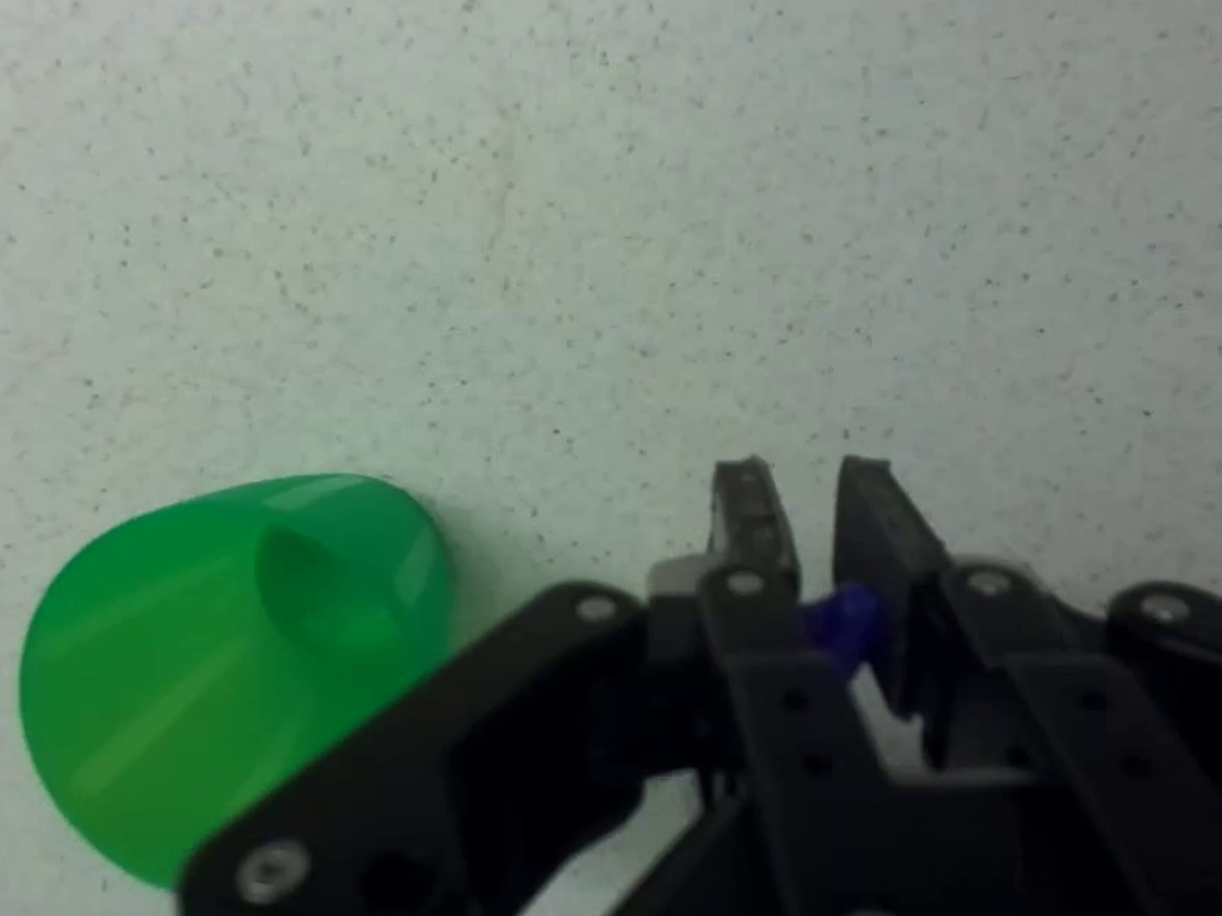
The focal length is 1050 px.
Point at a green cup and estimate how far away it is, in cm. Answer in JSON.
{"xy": [160, 702], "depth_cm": 19.6}
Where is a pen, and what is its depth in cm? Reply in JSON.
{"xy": [851, 619], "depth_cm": 14.9}
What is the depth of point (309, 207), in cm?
25.8
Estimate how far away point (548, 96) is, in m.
0.250
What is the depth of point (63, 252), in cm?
26.4
